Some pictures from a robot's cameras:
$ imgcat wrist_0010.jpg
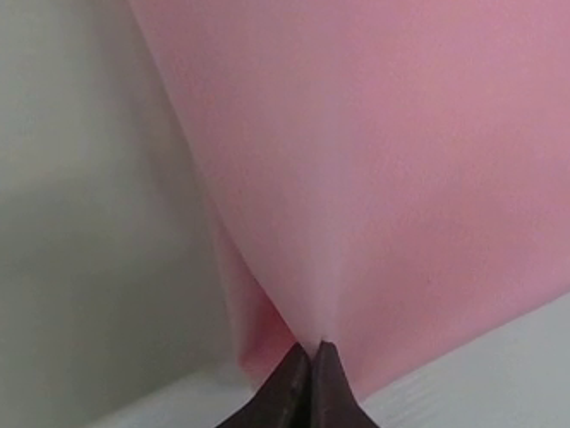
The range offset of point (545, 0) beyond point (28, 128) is 4.4 cm.
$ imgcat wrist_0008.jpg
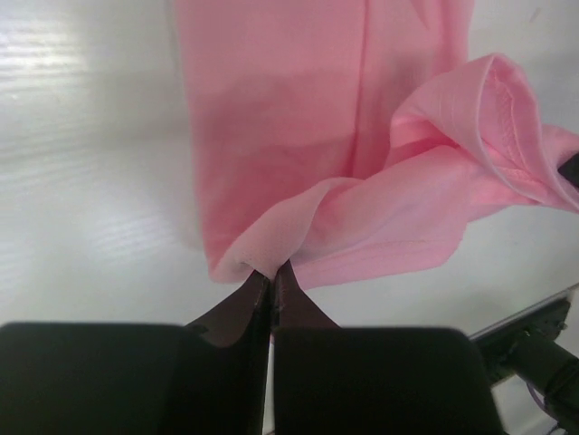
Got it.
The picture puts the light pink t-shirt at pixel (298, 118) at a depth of 21.8 cm.
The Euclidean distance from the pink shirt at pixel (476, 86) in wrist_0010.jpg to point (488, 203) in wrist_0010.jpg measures 3.1 cm.
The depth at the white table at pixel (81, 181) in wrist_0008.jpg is 18.4 cm.
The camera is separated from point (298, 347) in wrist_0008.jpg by 3.3 cm.
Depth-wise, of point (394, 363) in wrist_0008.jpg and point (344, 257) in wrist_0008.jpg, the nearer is point (394, 363) in wrist_0008.jpg.
